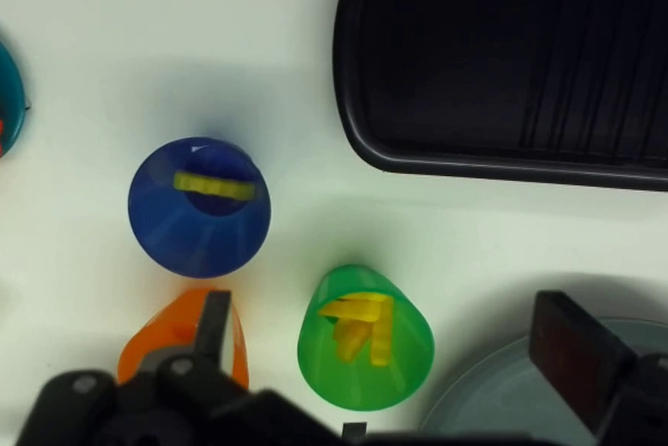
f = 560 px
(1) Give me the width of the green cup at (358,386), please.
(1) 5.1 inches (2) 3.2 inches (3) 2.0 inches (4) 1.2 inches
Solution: 2
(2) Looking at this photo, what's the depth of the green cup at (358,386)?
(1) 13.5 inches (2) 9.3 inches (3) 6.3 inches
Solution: 1
